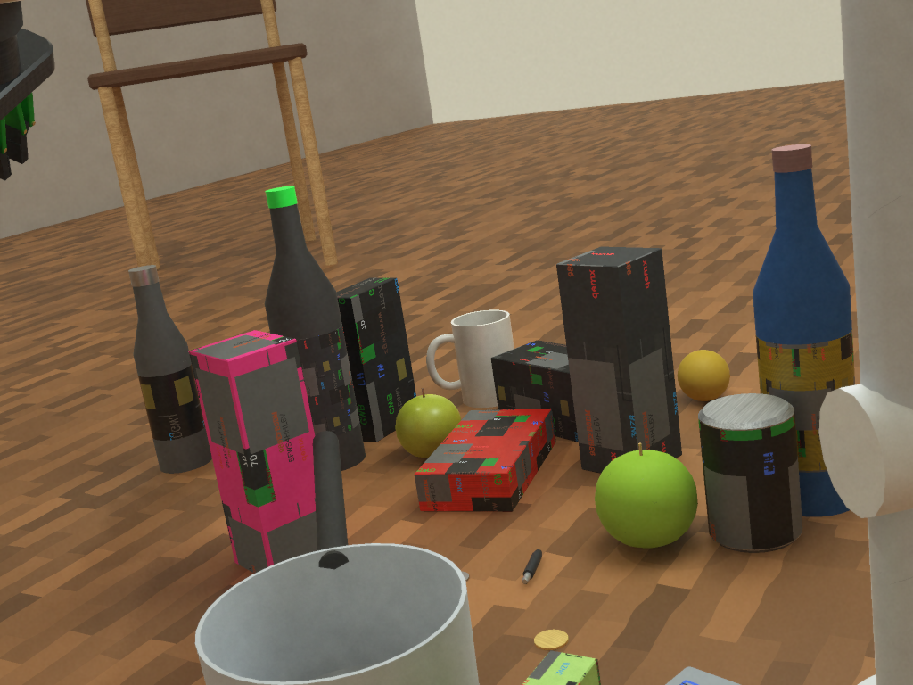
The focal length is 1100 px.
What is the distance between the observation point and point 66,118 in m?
3.964

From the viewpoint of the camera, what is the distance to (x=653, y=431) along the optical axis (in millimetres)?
1039

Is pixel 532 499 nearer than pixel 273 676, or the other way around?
pixel 273 676

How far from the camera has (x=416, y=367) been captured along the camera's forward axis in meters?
1.507

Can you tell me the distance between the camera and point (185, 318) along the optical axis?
2.040 metres

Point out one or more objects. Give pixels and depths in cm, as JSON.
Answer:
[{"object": "coin", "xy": [551, 639], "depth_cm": 78.6}, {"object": "bottle", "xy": [803, 322], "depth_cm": 86.8}]

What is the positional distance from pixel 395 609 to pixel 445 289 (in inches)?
48.00

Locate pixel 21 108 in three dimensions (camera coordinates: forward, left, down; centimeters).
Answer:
(113.3, 44.7, -24.1)

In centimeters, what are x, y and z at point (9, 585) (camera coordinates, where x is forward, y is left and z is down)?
(101.6, 41.3, 22.4)

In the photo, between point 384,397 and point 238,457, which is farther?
point 384,397

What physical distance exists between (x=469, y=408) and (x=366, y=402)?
14.1 cm

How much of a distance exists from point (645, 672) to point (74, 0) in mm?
3870

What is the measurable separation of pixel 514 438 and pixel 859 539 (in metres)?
0.342

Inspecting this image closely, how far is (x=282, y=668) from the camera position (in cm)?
76.4

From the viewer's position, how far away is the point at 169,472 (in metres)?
1.244

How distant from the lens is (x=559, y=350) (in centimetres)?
121.2

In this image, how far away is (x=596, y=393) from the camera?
1.038 meters

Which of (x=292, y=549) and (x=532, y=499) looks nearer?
(x=292, y=549)
